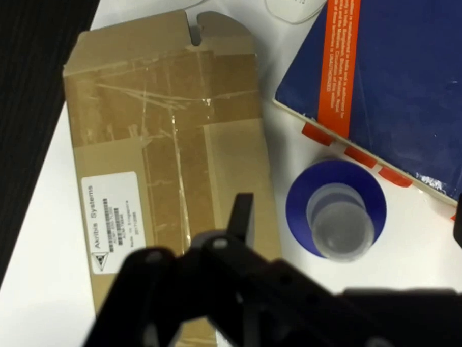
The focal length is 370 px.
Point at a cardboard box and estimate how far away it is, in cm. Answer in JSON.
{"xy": [164, 96], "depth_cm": 27.3}
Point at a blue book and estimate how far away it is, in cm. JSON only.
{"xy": [446, 72], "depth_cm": 27.4}
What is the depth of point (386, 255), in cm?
32.2
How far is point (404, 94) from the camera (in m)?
0.28
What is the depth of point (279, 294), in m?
0.09
